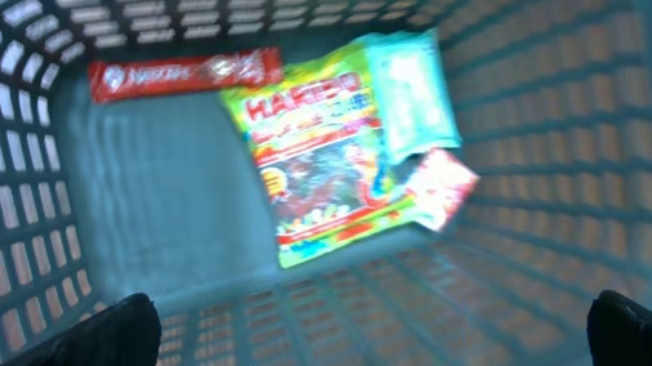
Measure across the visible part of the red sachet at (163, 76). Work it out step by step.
Real size ≈ 15.3 cm
Edges: (91, 83), (281, 67)
Size in the image = sqrt((281 - 91)^2 + (83 - 67)^2) = 191 px
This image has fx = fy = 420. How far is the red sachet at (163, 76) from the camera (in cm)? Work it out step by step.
Distance = focal length * real size / size in the image = 420 * 15.3 / 191 = 33.6 cm
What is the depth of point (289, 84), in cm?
37.8
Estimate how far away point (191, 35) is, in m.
0.345
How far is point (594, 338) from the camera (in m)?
0.091
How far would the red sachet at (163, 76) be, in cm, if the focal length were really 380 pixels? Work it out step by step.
Distance = focal length * real size / size in the image = 380 * 15.3 / 191 = 30.4 cm
